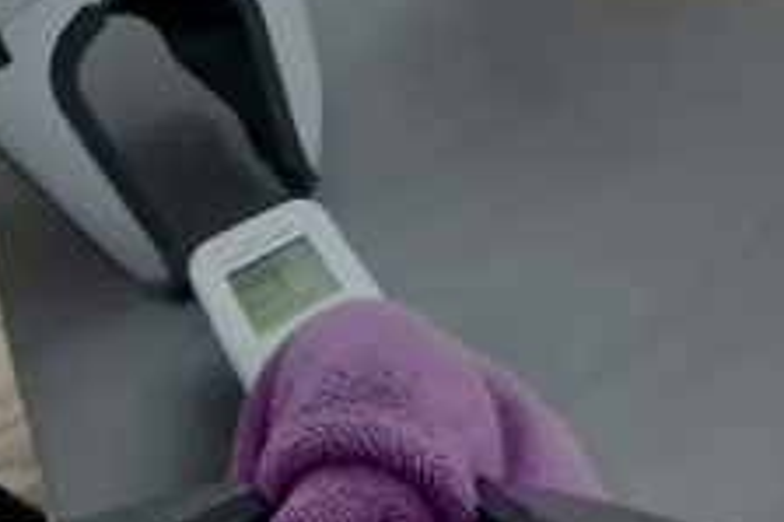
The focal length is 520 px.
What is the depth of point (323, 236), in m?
0.170
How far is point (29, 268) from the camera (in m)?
0.182
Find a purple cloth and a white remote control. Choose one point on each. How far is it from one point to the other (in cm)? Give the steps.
Purple cloth: pixel (376, 422), depth ≈ 9.3 cm
White remote control: pixel (285, 264), depth ≈ 16.5 cm
Offset in the image plane ≈ 3.6 cm
Depth offset = 16.5 - 9.3 = 7.2 cm
Distance = √(offset in the image plane² + depth offset²) = √(3.6² + 7.2²) = 8.0 cm
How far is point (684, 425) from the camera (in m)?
0.159
